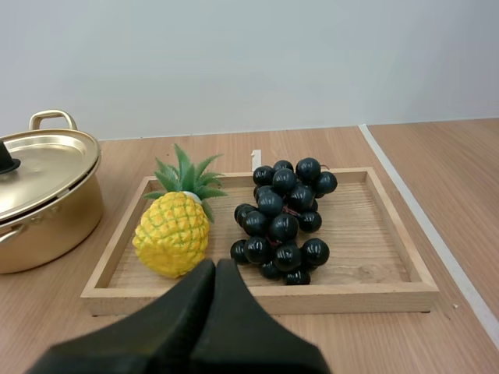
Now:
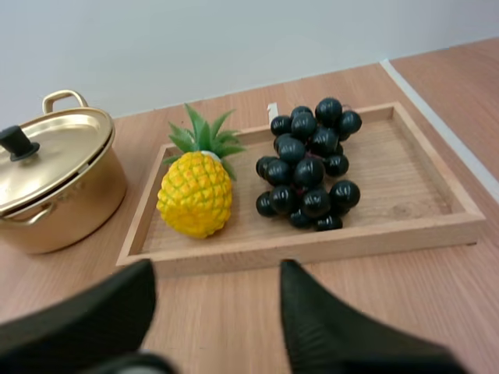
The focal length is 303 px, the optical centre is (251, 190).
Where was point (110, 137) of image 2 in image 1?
[95, 164]
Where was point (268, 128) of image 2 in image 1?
[250, 175]
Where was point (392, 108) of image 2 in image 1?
[366, 173]
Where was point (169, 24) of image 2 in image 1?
[169, 63]
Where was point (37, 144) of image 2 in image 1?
[18, 161]
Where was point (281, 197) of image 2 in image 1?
[255, 248]
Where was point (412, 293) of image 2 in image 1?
[368, 355]
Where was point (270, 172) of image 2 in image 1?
[248, 222]
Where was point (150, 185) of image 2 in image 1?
[128, 216]
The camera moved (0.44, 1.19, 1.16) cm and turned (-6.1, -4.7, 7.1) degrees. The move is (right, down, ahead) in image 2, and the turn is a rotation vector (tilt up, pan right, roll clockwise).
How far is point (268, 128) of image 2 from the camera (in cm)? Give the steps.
Same point in image 1: (250, 175)
Lens distortion: small
Corrected for the turn = (250, 175) rotated by (6.1, 4.7, -7.1) degrees = (271, 141)
Shift in y = 141 - 128 = 13 px
Pixels from centre = 141 - 190 = -49 px
Depth = (focal length * move down - pixels from centre * move ahead) / shift = (303 * 1.19 - (-49) * 1.16) / 13 = (360.57 - (-56.84)) / 13 = 417.41 / 13 = 32.1 cm
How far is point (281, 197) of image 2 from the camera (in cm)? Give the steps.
Same point in image 1: (255, 248)
Lens distortion: small
Corrected for the turn = (255, 248) rotated by (6.1, 4.7, -7.1) degrees = (285, 213)
Shift in y = 213 - 197 = 16 px
Pixels from centre = 213 - 190 = 23 px
Depth = (focal length * move down - pixels from centre * move ahead) / shift = (303 * 1.19 - 23 * 1.16) / 16 = (360.57 - 26.68) / 16 = 333.89 / 16 = 20.9 cm
